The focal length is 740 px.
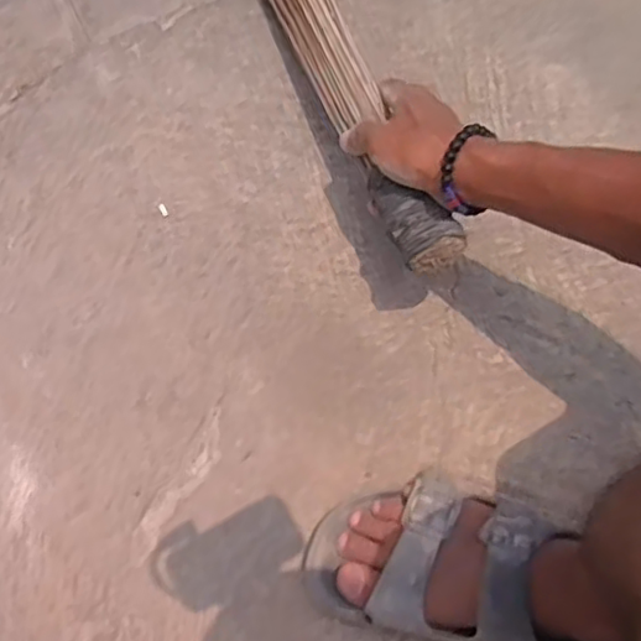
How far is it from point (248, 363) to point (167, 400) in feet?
0.24

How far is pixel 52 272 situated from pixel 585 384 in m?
0.45

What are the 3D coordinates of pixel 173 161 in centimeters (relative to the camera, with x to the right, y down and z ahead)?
(-13.3, -14.3, 64.8)

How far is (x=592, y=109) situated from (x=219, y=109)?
340 millimetres

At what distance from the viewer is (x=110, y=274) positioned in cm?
62.1

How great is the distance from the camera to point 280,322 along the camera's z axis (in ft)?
2.04

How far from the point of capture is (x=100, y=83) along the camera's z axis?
663 mm

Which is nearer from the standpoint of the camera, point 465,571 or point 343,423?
point 465,571

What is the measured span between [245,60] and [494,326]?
1.077 feet

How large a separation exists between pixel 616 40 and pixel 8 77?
22.69 inches

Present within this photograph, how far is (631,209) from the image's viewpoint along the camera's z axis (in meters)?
0.44

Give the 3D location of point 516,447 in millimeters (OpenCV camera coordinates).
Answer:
(152, 100, 615)

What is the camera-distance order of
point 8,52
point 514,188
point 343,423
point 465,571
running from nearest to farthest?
point 514,188 → point 465,571 → point 343,423 → point 8,52

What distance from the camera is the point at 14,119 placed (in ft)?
2.12

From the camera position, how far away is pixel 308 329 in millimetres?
621

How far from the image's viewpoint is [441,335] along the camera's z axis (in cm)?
62.8

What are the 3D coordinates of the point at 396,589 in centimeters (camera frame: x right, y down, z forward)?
(5.1, 18.9, 53.4)

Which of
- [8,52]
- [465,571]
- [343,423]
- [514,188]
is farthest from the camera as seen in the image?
[8,52]

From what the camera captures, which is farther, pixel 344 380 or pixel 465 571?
pixel 344 380

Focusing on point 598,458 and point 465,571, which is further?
point 598,458

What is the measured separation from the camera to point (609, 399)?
63.1 centimetres

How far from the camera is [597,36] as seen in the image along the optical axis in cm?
73.4

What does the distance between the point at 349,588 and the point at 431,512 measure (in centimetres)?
8.0
